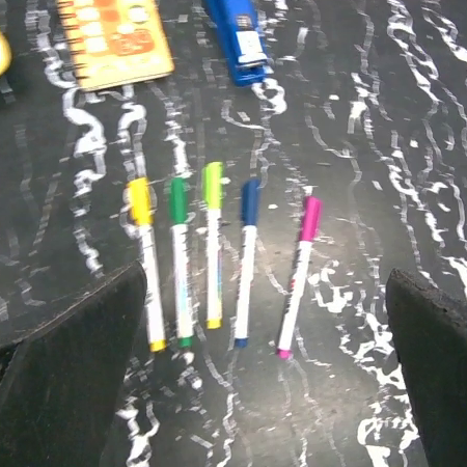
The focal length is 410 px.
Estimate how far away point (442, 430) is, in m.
0.10
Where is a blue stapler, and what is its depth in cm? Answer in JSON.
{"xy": [229, 7], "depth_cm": 35.0}
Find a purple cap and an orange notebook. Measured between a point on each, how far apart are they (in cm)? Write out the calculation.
Purple cap: pixel (312, 204), depth ≈ 36.2 cm
Orange notebook: pixel (110, 16), depth ≈ 36.7 cm
Difference across the image ≈ 25.2 cm
Depth difference = 36.7 - 36.2 = 0.5 cm
Straight-line distance = √(difference across the image² + depth difference²) = √(25.2² + 0.5²) = 25.2 cm
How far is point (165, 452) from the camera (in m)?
0.32
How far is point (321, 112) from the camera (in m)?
0.39
